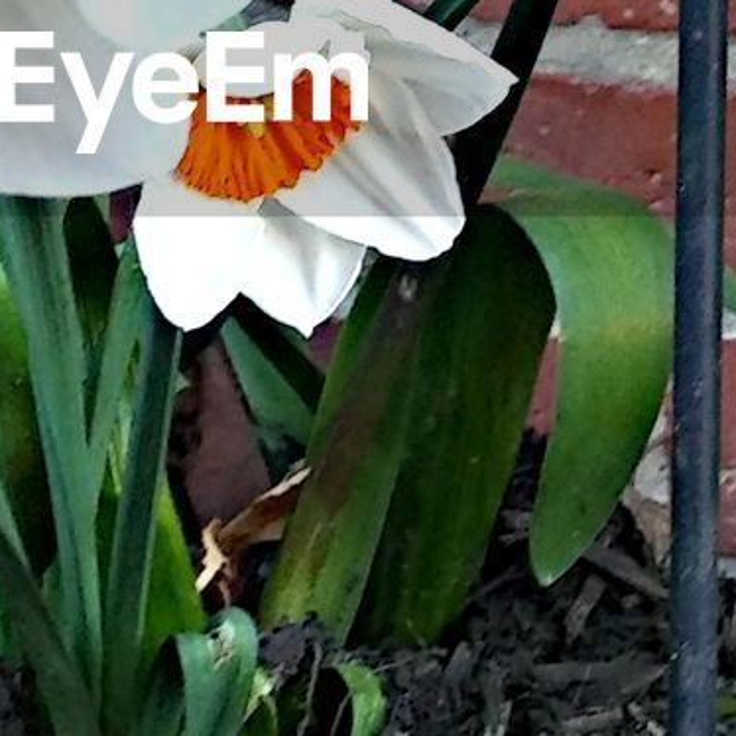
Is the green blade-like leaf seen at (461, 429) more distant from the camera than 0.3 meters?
yep

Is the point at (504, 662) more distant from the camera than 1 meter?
nope

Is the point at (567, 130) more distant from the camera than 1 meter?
nope

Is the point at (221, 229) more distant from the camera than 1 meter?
nope

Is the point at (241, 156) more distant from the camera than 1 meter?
nope

